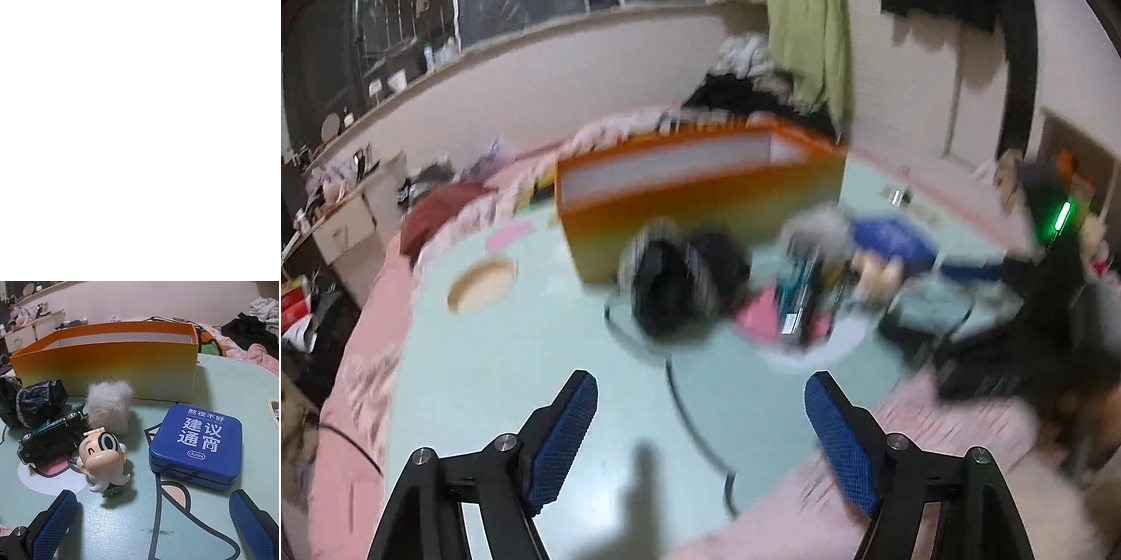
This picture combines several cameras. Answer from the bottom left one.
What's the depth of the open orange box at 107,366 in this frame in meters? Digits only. 0.175
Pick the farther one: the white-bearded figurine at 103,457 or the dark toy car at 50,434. dark toy car
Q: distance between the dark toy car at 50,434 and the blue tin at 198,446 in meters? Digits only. 0.117
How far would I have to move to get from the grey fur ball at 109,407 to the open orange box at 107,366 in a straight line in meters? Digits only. 0.062
